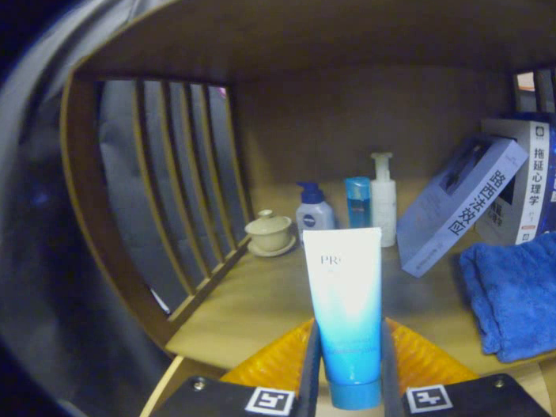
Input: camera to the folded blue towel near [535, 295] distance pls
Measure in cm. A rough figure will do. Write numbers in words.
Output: Fourteen centimetres
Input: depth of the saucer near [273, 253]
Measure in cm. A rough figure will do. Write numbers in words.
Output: Forty-five centimetres
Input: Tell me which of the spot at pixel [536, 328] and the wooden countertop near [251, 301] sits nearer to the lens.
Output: The spot at pixel [536, 328]
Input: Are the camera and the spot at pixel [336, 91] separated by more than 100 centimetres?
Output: No
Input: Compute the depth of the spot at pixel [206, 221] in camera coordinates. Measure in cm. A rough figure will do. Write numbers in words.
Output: Forty-two centimetres
